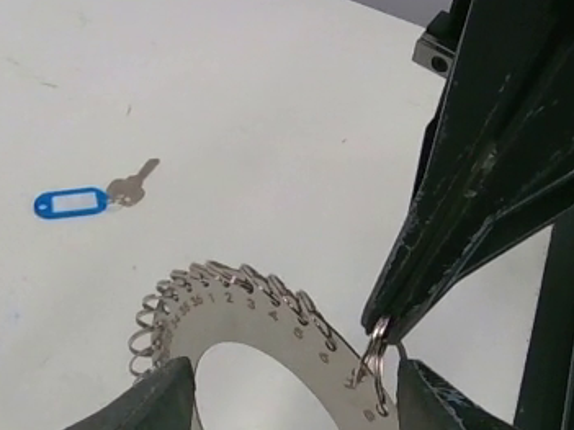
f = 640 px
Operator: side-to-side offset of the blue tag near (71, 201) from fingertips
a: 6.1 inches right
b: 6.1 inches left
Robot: b
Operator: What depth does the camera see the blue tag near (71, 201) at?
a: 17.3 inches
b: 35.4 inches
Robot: a
